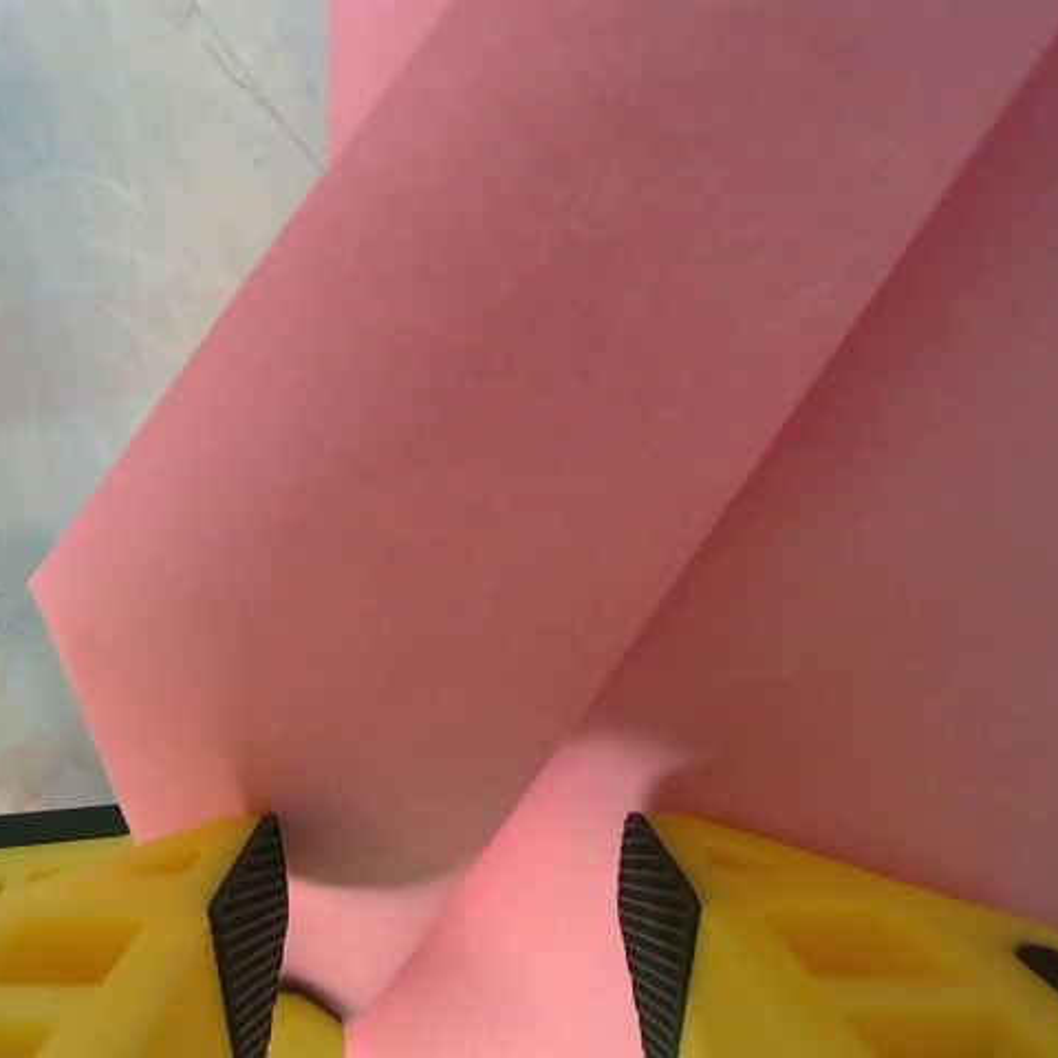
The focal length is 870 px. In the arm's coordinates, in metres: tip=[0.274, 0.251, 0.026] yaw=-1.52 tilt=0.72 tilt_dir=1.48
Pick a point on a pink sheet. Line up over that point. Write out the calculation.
Pink sheet: at (426, 483)
Where the gripper would land: (450, 858)
Gap right in the image ≈ 0.001 m
Gap up in the image ≈ 0.043 m
Image right, in the arm's axes = (cos(yaw), sin(yaw)) = (cos(-1.52), sin(-1.52)) = (0.051, -0.999)
Image up, in the arm's axes = (-sin(yaw), cos(yaw)) = (0.999, 0.051)
Move = gap right * image right + gap up * image up = 0.001 * (0.051, -0.999) + 0.043 * (0.999, 0.051) = (0.043, 0.001) m
Target = tip + move = (0.274, 0.251) + (0.043, 0.001) = (0.317, 0.252) m
Distance to move = sqrt(0.043^2 + 0.001^2) = 0.043 m
Lined up before moving (within 0.02 m)? 0.043 >= 0.02, so no
